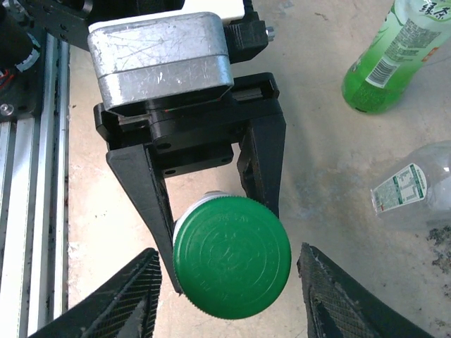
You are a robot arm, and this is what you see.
Prompt: Suppose I flip the picture like a mirror. Where does the white bottle seen at x=411, y=197 land relative to the green cap seen at x=232, y=253: left or right?
Response: Left.

Prompt: Would the white bottle seen at x=411, y=197 appear on the right or left if this photo were shown unmirrored?
Response: Right.

Prompt: If you were moving the green translucent bottle seen at x=416, y=28 instead, would you move it left or right, as the camera sees it, to put it dead centre?
Response: Left.

Prompt: If only the right half of the picture were blacked out, would the green translucent bottle seen at x=416, y=28 be mostly blacked out too?
Response: Yes.

Prompt: To bring the camera into contact with one of the green translucent bottle seen at x=416, y=28 or the green cap seen at x=232, y=253, which needs more travel?
Response: The green translucent bottle.

